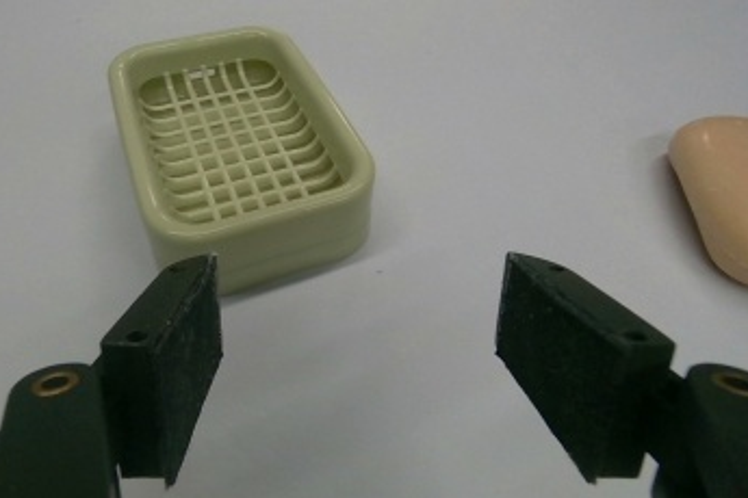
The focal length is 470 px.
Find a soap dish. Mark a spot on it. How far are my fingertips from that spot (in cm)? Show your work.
Where the fingertips would meet: at (350, 291), depth ≈ 11.4 cm
Soap dish: at (241, 152), depth ≈ 19.7 cm
Forward = object depth - fingertip depth = 19.7 - 11.4 = 8.3 cm
Right of the fingertips ≈ -3.8 cm
Down from the fingertips ≈ -5.3 cm
Straight-line distance = √(forward² + right² + down²) = √(8.3² + (-3.8)² + (-5.3)²) = 10.6 cm
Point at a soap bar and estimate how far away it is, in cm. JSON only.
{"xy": [729, 195], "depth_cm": 18.3}
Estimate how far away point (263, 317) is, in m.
0.170
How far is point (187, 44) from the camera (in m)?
0.217
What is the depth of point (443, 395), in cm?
15.4
